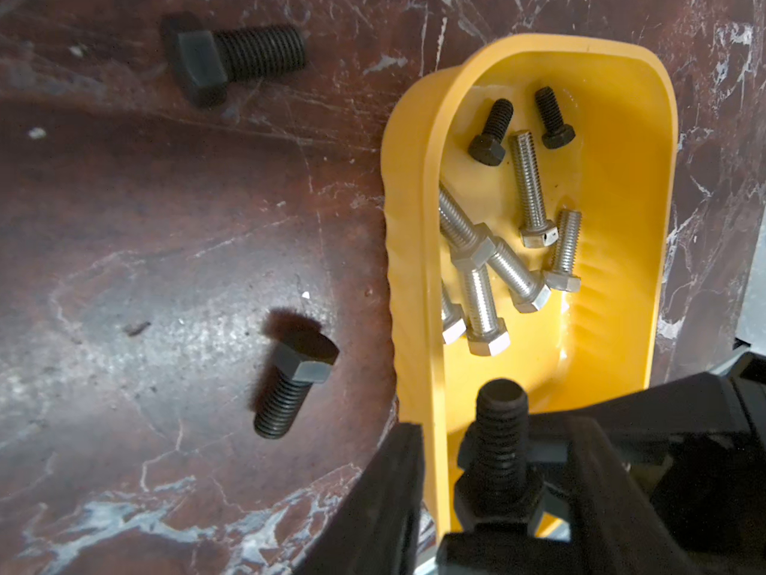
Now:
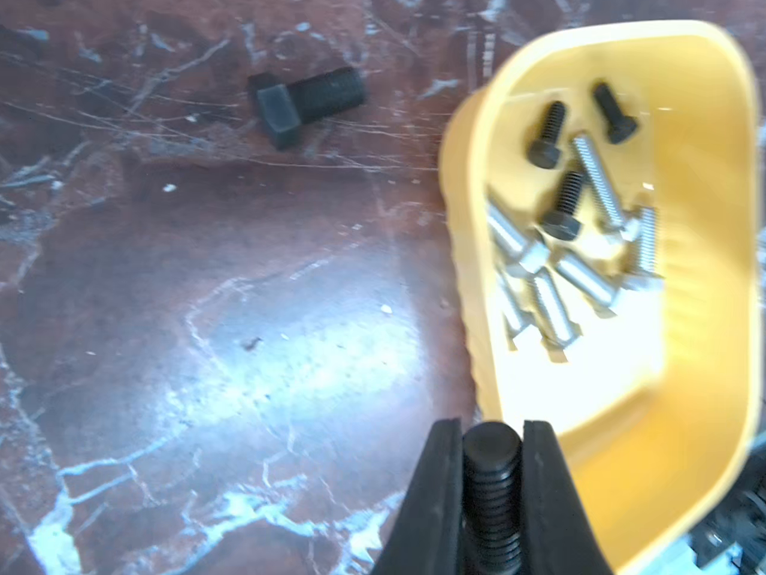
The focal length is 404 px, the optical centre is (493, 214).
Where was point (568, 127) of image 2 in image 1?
[512, 126]
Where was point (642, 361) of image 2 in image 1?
[552, 353]
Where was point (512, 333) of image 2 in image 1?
[444, 324]
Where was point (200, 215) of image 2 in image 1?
[80, 172]
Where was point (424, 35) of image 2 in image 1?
[376, 4]
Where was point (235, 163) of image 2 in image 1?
[134, 114]
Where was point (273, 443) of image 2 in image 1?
[157, 442]
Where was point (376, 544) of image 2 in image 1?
[271, 543]
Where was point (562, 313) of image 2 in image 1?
[489, 307]
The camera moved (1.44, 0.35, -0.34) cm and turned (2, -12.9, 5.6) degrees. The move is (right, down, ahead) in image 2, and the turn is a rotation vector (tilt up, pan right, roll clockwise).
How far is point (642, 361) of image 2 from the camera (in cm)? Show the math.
Match in image 1: (552, 353)
Lens distortion: small, but non-square pixels can throw off triangulation
Estimated depth ≈ 28.1 cm
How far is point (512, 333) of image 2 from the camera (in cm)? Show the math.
Match in image 1: (444, 324)
Lens distortion: small, but non-square pixels can throw off triangulation
Estimated depth ≈ 20.9 cm
